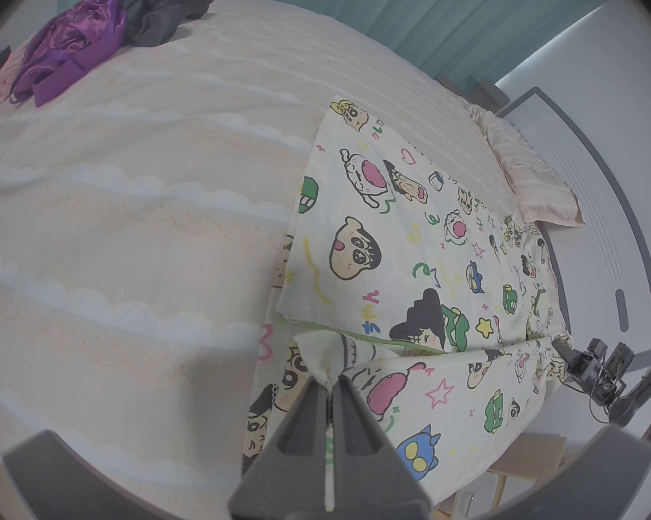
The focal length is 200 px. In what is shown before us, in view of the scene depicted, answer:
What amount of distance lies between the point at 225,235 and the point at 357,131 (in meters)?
0.169

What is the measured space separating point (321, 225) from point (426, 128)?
344 mm

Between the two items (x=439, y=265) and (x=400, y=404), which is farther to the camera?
(x=439, y=265)

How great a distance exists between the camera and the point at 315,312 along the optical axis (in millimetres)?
113

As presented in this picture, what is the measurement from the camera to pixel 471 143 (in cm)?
47.0

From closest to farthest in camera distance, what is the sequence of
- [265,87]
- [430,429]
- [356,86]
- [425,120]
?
1. [430,429]
2. [265,87]
3. [356,86]
4. [425,120]

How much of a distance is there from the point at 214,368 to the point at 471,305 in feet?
0.759

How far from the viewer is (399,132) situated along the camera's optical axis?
253mm

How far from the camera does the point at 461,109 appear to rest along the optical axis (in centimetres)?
66.9

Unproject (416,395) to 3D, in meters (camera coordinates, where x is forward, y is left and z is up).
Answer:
(0.103, -0.056, -0.083)

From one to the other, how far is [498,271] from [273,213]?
1.005 ft

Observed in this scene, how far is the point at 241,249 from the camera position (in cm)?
11.1

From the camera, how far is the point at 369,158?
18.3cm

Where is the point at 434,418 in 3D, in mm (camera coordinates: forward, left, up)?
(104, -75, -107)

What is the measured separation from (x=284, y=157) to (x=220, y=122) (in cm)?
6.3

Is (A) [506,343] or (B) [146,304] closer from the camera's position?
(B) [146,304]

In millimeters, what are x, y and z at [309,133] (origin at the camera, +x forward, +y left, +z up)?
(169, 15, 116)

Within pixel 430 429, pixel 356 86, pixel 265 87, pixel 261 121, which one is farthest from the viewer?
pixel 356 86

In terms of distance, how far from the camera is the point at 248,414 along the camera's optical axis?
3.24 inches

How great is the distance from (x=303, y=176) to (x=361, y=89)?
25.6 centimetres

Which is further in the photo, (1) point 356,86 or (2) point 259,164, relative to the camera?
(1) point 356,86

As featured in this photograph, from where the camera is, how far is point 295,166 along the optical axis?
14.9cm

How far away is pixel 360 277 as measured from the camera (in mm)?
132
